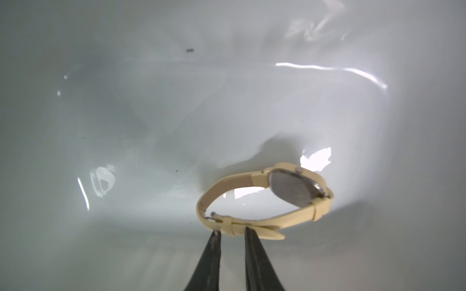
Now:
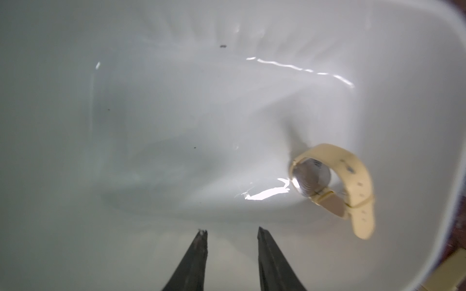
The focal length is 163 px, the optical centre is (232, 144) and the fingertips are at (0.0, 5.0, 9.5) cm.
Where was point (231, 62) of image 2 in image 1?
[202, 70]
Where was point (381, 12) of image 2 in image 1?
out of view
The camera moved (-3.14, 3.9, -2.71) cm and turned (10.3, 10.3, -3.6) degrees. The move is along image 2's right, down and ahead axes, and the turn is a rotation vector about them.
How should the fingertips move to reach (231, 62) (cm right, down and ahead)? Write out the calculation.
In image 1: (202, 70)
Lens distortion: small
Corrected for the turn = (202, 70) rotated by (-10.3, -10.3, 3.6) degrees = (177, 98)
Shift in x = 177 - 231 = -54 px
Pixels from centre = 177 - 232 = -55 px
Depth = (focal length · move right - pixels from centre · move ahead) / shift = (163 · (-3.14) - (-55) · (-2.71)) / (-54) = (-511.82 - 149.05) / (-54) = -660.87 / (-54) = 12.2 cm
Right of the camera ≈ -0.1 cm
Down from the camera ≈ -5.8 cm
Offset = (right, down, depth) - fingertips = (-0.1, -5.8, 12.2) - (0.0, 5.0, 9.5) = (-0.1, -10.8, 2.7) cm
Would closing now pinch that exact spot? no
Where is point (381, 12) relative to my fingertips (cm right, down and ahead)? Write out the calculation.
In image 1: out of view, so can't triangulate
Depth by eye ≈ 8.1 cm
Right of the camera ≈ 7.4 cm
Down from the camera ≈ -6.2 cm
Offset = (right, down, depth) - fingertips = (7.4, -6.2, 8.1) - (0.0, 5.0, 9.5) = (7.4, -11.2, -1.4) cm
Would closing now pinch that exact spot? no
